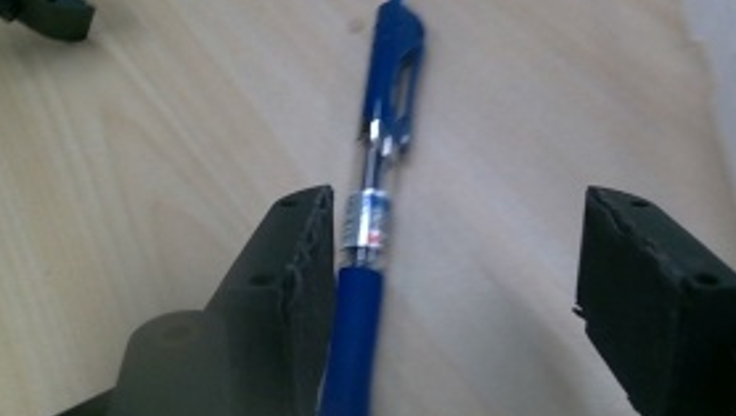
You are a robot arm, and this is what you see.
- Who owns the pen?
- I can't tell from the photo who owns the pen.
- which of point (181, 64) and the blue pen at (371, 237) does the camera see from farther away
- point (181, 64)
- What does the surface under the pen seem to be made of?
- It seems to be made of light-coloured wood or a wood-look laminate.
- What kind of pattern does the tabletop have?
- A faint wood grain
